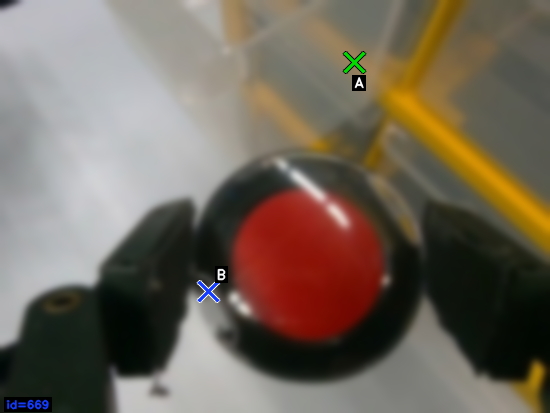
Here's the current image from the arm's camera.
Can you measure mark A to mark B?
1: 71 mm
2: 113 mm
2
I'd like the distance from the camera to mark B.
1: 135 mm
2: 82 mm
2
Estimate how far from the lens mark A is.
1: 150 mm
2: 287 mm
1
